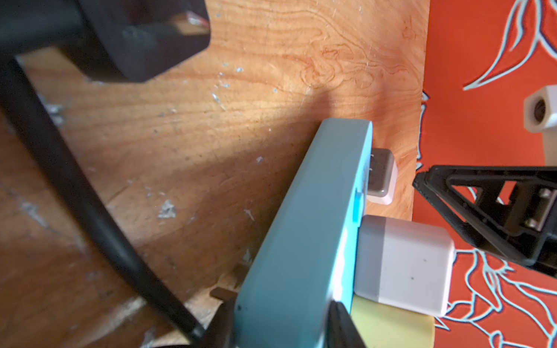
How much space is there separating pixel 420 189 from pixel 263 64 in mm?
204

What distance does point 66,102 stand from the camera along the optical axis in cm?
5.9

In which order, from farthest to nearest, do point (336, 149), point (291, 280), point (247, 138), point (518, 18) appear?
point (518, 18)
point (336, 149)
point (247, 138)
point (291, 280)

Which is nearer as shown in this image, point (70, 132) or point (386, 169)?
point (70, 132)

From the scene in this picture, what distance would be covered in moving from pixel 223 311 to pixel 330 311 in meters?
0.034

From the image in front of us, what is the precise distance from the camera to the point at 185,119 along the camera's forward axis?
3.37 inches

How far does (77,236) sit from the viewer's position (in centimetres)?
6.6

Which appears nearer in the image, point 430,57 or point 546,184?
point 546,184

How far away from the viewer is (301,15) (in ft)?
0.437

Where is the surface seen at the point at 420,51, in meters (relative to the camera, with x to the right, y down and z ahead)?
(0.244, -0.196, 0.429)

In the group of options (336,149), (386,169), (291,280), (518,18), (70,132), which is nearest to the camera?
(70,132)

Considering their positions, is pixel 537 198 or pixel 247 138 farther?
pixel 537 198

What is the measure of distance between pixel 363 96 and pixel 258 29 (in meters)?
0.143

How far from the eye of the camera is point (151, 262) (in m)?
0.085

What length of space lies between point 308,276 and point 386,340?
0.319ft

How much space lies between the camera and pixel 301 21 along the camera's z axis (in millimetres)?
134

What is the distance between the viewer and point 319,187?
0.386 feet

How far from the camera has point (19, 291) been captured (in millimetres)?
58

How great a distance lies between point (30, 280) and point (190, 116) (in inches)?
2.30

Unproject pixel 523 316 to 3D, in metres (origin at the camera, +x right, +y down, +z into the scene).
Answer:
(0.504, 0.276, 0.515)

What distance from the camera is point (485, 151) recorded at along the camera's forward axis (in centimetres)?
50.0

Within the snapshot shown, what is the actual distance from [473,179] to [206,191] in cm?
24.6

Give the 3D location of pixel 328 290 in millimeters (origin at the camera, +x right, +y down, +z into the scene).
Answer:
(17, 37, 84)
